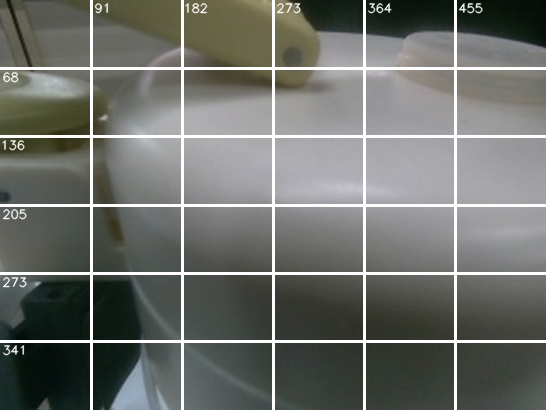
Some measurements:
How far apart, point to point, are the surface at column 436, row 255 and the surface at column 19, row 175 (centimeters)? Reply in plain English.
A straight line from the surface at column 436, row 255 to the surface at column 19, row 175 would be 5.7 centimetres long.

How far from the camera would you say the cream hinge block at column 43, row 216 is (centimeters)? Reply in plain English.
The depth at the cream hinge block at column 43, row 216 is 5.8 centimetres.

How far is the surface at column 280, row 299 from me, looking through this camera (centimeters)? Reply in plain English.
The distance between the lens and the surface at column 280, row 299 is 4.4 centimetres.

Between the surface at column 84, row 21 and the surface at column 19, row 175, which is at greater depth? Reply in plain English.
Of the surface at column 84, row 21 and the surface at column 19, row 175, the one farther from the camera is the surface at column 84, row 21.

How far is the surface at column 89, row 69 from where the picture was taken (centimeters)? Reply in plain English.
Seen from the camera, the surface at column 89, row 69 lies at a depth of 123.2 centimetres.

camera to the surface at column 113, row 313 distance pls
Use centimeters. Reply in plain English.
The distance between the lens and the surface at column 113, row 313 is 6.7 centimetres.

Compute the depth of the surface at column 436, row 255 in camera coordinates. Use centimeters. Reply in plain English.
Judging by eye, the surface at column 436, row 255 is 4.0 centimetres from the camera.

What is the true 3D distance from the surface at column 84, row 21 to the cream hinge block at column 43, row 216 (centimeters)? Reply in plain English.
The vector from the surface at column 84, row 21 to the cream hinge block at column 43, row 216 has a length of 135.0 centimetres.

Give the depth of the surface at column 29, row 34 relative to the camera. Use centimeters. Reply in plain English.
Measured from the camera, the surface at column 29, row 34 is 110.0 centimetres away.

